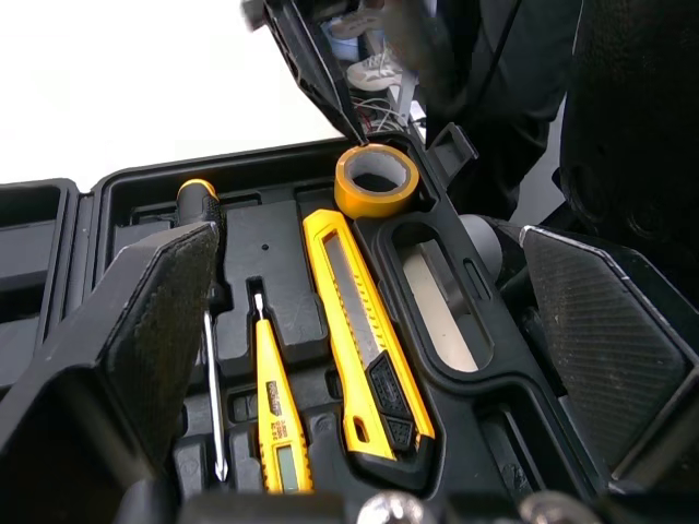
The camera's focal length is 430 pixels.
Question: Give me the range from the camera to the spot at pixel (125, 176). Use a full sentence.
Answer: Measured from the camera, the spot at pixel (125, 176) is 21.2 cm away.

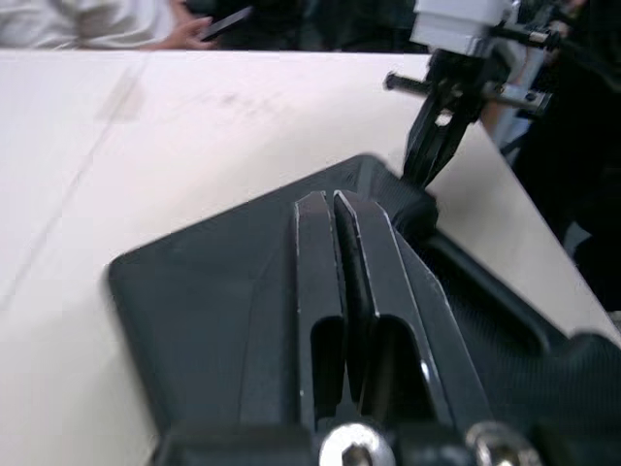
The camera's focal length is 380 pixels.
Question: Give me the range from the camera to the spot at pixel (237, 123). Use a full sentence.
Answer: Measured from the camera, the spot at pixel (237, 123) is 44.5 cm away.

